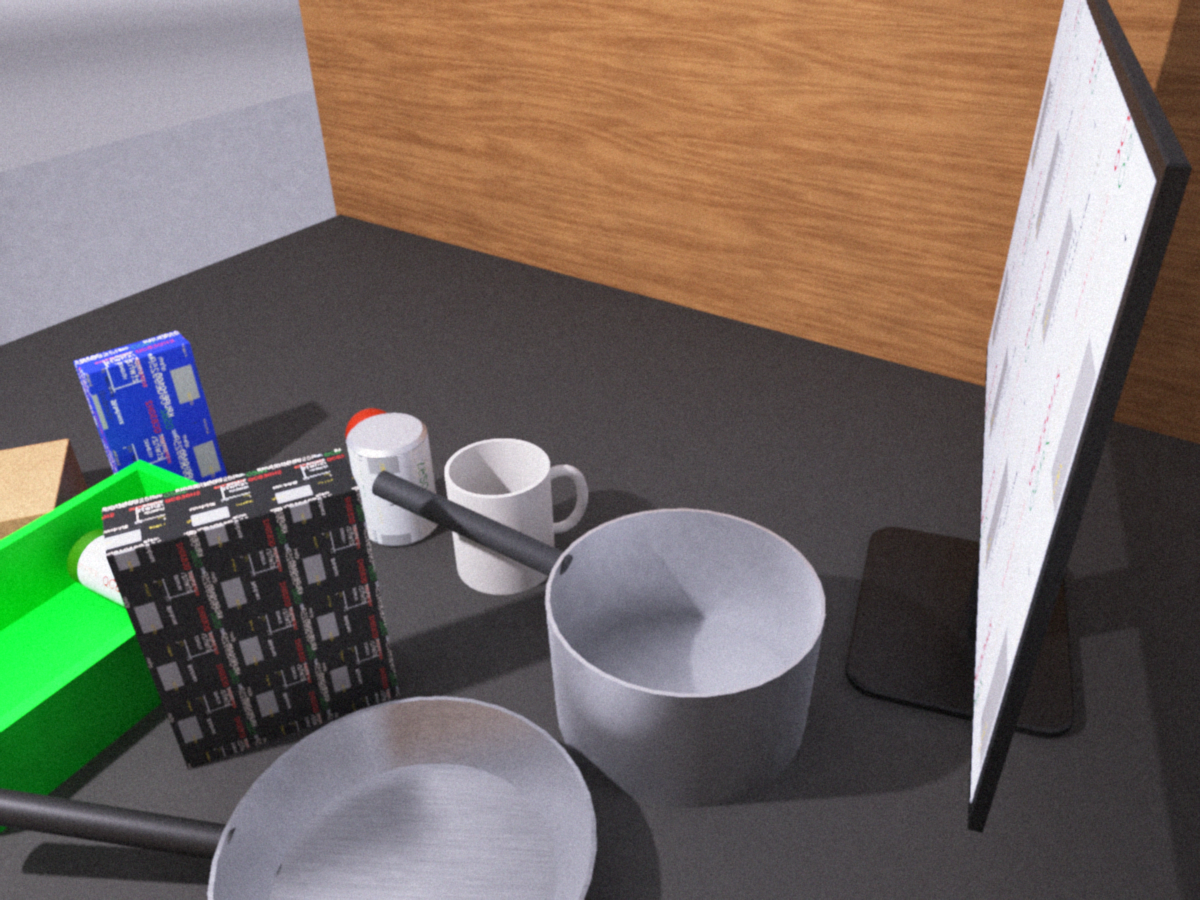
The box at (153, 408) is it farther from camera than pixel (332, 897)? Answer in JSON.
Answer: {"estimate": true}
Give me the direct distance from the box at (153, 408) to the mug at (513, 510). I need it in millimetres. Answer in JSON.
Answer: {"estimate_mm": 383}
What's nearer the camera in this picture, pixel (443, 456) or the mug at (513, 510)? Answer in JSON.
Answer: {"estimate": "mug at (513, 510)"}
Of pixel (679, 113) and the pot at (667, 636), which one is farther from the camera? Answer in JSON.
Answer: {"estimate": "pixel (679, 113)"}
